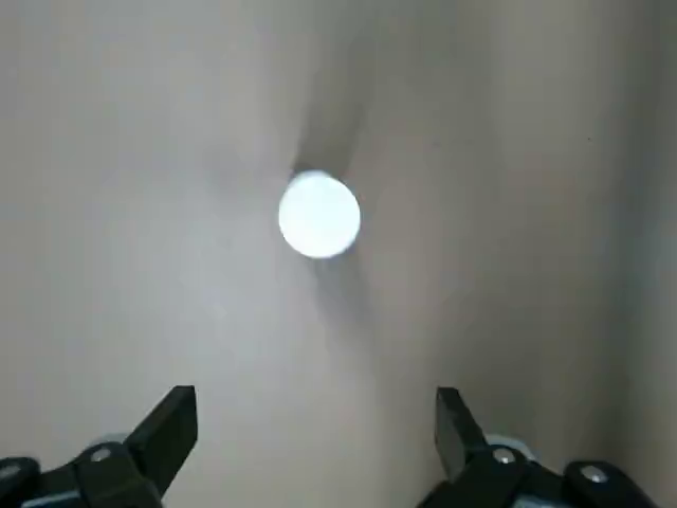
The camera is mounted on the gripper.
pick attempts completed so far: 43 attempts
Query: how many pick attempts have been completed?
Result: 43 attempts
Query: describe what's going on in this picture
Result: a round white object sits on a plain greyish surface, with soft shadows stretching away from it. two black gripper fingers with silver screws reach in from the bottom corners, and they aren't touching the object.
Query: How wide is the white disc at (x=318, y=215) from the gripper's point of view?
Result: The white disc at (x=318, y=215): about 6.2 centimeters.
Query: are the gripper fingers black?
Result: yes, they're black
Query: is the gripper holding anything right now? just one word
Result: no
